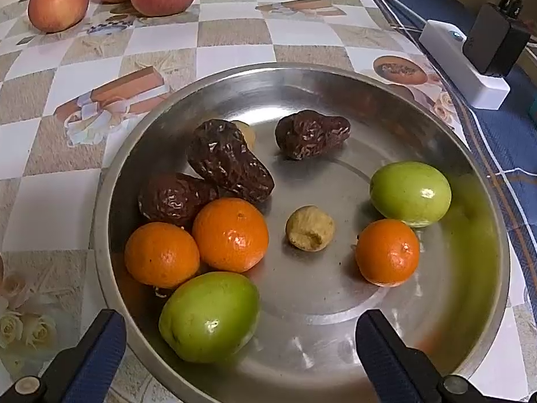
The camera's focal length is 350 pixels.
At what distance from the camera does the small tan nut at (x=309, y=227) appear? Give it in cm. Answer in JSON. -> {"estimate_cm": 18.1}
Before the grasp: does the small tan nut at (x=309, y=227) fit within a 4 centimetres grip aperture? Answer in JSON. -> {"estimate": true}
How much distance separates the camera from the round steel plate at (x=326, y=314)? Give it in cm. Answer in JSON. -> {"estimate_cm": 17.8}
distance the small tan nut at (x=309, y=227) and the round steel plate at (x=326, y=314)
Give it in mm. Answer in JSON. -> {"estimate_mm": 47}
